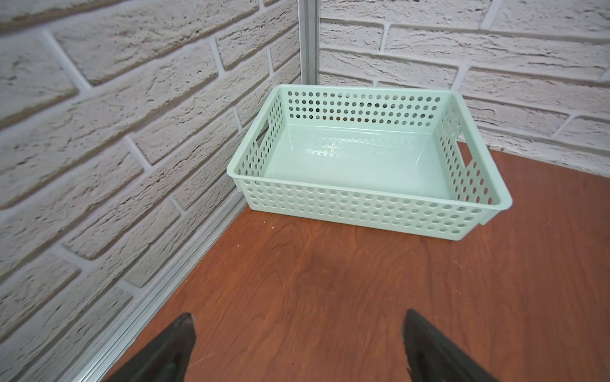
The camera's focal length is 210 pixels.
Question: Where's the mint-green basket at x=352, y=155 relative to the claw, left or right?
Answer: Right

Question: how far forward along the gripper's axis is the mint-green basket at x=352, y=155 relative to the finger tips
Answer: About 335 mm

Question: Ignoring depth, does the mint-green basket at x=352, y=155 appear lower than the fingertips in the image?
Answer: No

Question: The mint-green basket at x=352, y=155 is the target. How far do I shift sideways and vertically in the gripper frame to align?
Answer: Right by 100 mm, then down by 36 mm

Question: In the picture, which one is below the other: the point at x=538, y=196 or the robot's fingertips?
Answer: The robot's fingertips

